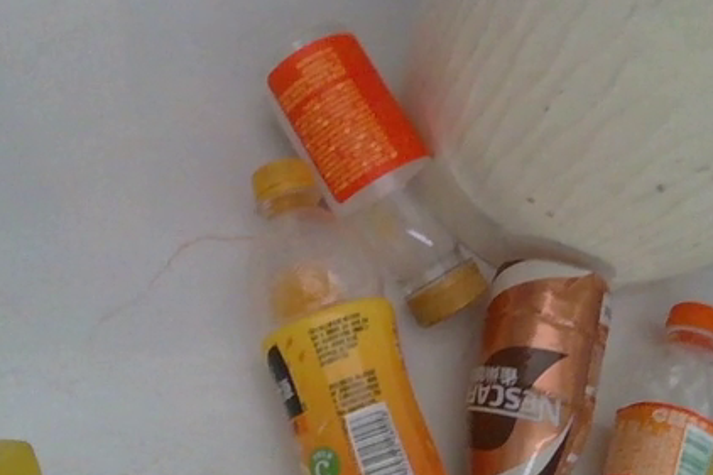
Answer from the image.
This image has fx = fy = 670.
Given that the orange-yellow bottle seen at (365, 472) won't move, must the copper Nescafe bottle seen at (531, 404) go left or right to reach it?
=> left
Which side of the image would the copper Nescafe bottle seen at (531, 404) move toward on its way to the orange-labelled bottle seen at (348, 122), the left or the right?
=> left
vertically in the picture, does the orange-labelled bottle seen at (348, 122) go down or up to reach the copper Nescafe bottle seen at (531, 404)?
=> down
